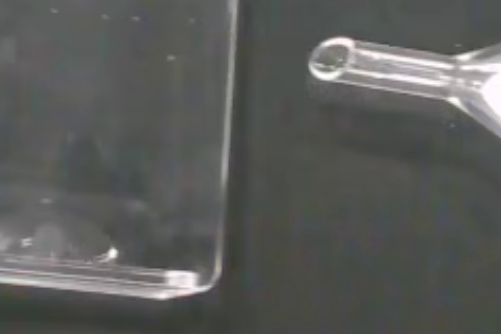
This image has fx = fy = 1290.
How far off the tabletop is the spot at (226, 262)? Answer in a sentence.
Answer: It's 0 mm up.
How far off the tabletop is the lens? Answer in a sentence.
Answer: It's 297 mm up.
